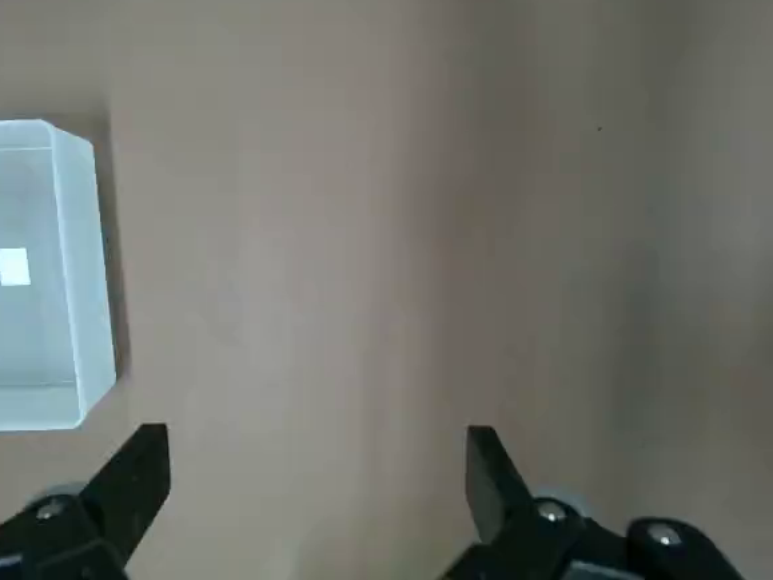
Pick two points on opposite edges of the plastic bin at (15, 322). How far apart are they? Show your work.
Actual size ~ 32.5 cm
Edges: (7, 122), (18, 429)
Size in pixels = sqrt((18 - 7)**2 + (429 - 122)**2) = 307 px
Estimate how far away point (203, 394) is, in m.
0.649
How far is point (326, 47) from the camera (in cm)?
59.1
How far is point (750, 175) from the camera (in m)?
0.606
